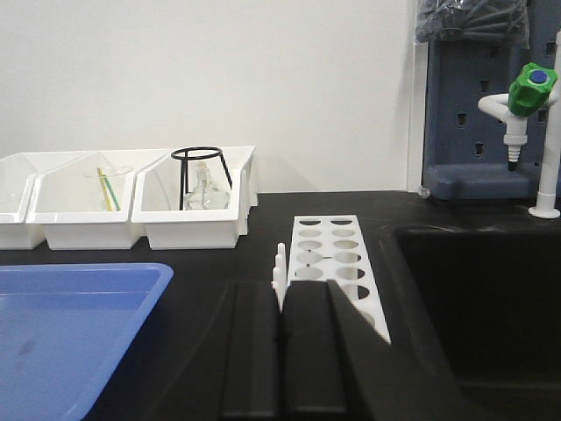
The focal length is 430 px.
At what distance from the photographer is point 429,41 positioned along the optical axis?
0.754m

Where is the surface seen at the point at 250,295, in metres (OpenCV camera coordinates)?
(-0.007, 0.023, 0.106)

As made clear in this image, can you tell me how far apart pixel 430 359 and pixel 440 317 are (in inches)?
12.49

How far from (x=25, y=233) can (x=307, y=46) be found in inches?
22.14

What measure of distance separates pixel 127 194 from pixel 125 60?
33.7cm

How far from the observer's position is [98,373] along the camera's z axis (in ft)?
1.126

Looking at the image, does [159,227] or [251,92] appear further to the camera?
[251,92]

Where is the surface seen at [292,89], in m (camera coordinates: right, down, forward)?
(0.024, -0.207, 0.821)

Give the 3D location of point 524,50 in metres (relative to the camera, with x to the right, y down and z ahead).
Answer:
(0.411, -0.251, 0.734)

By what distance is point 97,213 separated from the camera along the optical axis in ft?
2.054

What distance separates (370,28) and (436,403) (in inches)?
31.39

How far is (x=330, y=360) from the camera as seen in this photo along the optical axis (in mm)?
83

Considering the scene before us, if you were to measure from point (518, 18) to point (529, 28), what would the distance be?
0.024 metres

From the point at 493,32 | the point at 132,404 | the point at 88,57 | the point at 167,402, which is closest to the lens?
the point at 167,402

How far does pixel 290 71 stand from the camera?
2.660 feet

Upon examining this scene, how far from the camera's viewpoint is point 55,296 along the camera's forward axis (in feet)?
1.721

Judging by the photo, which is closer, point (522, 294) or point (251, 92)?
point (522, 294)

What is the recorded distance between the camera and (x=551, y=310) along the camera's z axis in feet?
2.187

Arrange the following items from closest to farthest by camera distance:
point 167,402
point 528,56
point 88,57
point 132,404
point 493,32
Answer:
point 167,402 → point 132,404 → point 493,32 → point 528,56 → point 88,57

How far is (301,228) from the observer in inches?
17.64

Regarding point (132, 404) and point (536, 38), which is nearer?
point (132, 404)

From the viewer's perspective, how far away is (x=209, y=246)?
63.8 cm

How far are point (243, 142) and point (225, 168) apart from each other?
16.7 centimetres
